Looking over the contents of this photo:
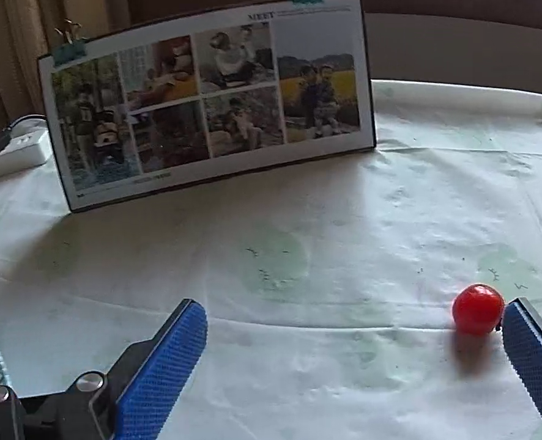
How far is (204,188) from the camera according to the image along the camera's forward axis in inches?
12.73

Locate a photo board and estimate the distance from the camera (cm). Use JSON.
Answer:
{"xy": [215, 103], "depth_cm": 30.4}

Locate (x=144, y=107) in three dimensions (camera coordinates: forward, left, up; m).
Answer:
(0.297, 0.110, 0.092)

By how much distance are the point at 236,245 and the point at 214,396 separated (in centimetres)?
11.2

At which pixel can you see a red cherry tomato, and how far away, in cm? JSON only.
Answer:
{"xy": [478, 309], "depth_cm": 17.2}

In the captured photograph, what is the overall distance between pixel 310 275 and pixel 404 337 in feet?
0.23

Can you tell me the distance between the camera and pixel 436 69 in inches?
23.89

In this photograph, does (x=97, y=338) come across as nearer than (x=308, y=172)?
Yes

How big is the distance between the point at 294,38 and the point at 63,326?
0.28 meters

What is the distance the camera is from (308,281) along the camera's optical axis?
0.758 feet

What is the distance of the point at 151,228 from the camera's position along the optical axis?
11.45 inches

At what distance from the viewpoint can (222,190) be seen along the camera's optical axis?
0.32m

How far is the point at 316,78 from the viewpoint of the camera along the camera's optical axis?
305 mm

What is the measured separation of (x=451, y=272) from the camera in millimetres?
217

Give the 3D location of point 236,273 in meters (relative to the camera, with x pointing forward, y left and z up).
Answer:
(0.245, 0.023, -0.035)

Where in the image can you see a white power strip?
(0, 158)

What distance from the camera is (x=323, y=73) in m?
0.30

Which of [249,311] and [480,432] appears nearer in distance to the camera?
[480,432]

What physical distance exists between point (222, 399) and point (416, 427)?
97 millimetres

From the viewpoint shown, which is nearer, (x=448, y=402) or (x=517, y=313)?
(x=517, y=313)
